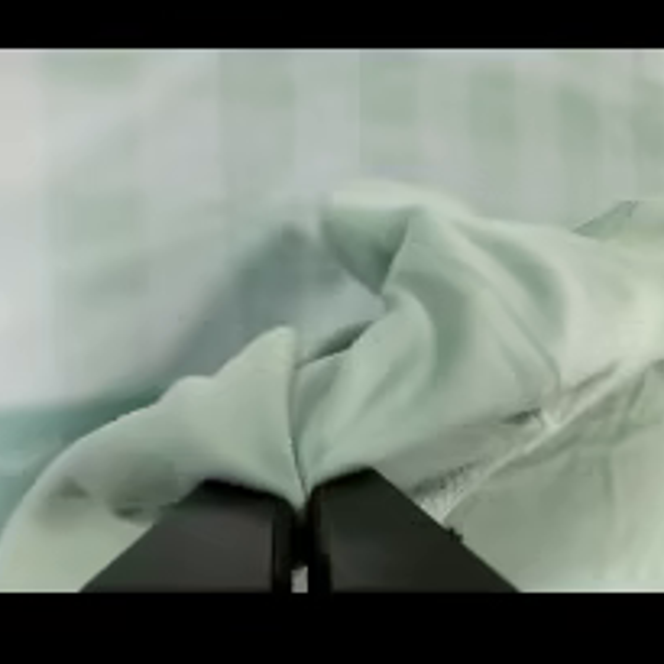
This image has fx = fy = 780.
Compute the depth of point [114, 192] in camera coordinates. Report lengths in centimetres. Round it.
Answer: 31
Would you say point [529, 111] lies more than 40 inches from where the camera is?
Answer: no
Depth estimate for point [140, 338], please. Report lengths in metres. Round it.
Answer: 0.32
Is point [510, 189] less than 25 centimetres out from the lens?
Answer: no
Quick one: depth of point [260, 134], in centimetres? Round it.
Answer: 35
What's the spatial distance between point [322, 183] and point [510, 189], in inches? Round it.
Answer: 5
